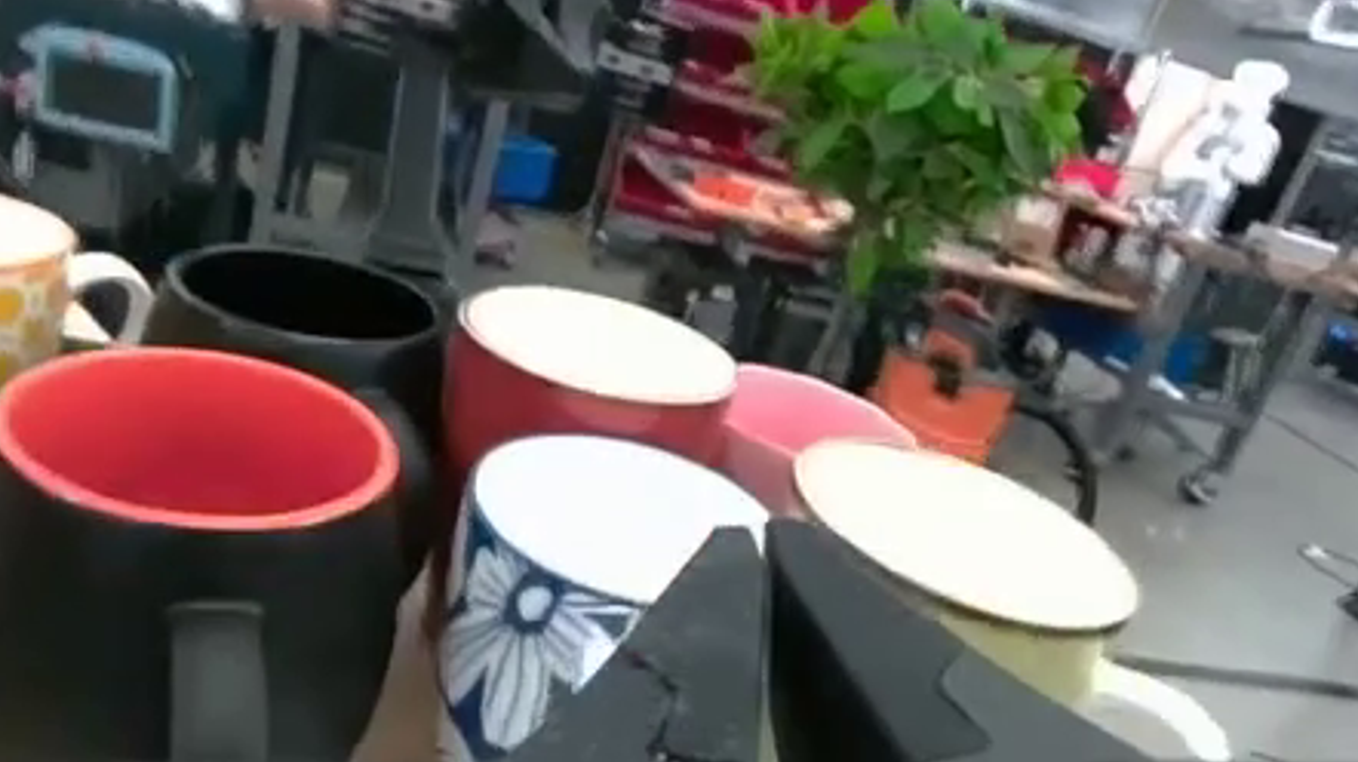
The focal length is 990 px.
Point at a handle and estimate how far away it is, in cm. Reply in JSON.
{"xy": [219, 680], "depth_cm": 17.6}
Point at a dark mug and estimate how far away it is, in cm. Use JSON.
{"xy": [170, 585], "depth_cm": 18.4}
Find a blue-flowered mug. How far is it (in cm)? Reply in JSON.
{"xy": [594, 511], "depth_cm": 23.2}
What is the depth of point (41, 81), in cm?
236.7
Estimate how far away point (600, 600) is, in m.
0.203
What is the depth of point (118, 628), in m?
0.183
